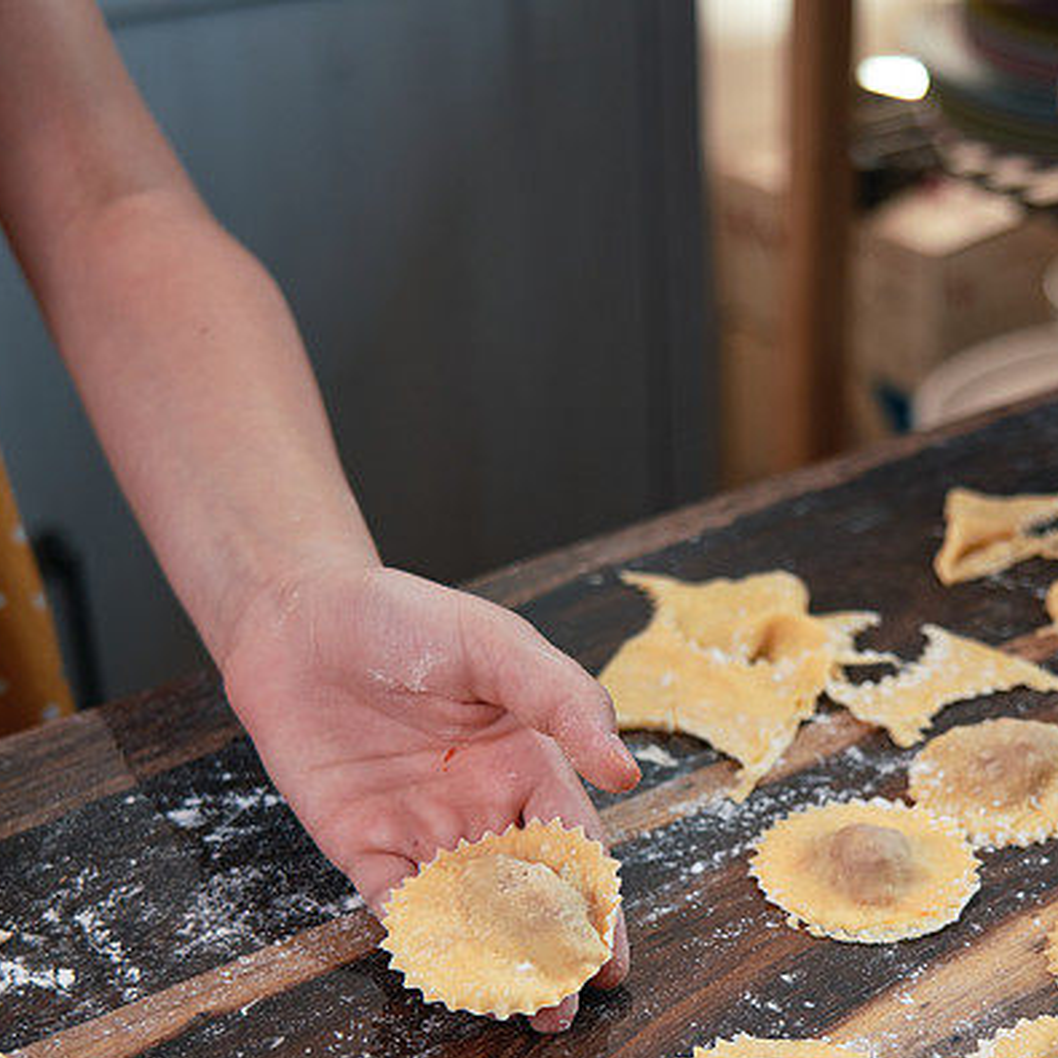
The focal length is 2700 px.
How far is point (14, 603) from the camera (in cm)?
87.5
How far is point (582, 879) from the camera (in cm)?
71.7
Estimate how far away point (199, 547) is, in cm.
77.7
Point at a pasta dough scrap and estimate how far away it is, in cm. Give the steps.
Pixel: (732, 665)
Edge pixels: (598, 678), (887, 657)
Size in the image = √((887 − 598)² + (678 − 657)²) = 290 px
Real size ≈ 8.8 cm
Depth = focal length × real size / size in the image = 2700 × 8.8 / 290 = 81.9 cm
